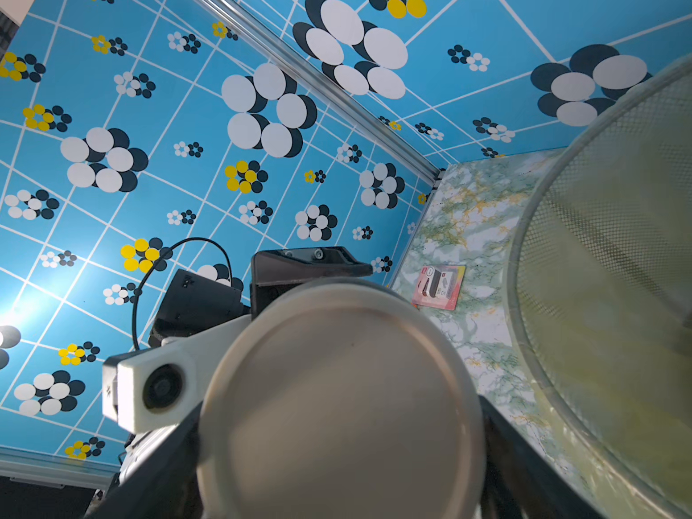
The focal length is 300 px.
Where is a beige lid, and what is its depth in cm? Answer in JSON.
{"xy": [342, 401], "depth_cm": 8.2}
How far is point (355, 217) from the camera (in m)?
0.88
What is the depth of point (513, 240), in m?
0.25
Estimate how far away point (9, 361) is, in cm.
65.1
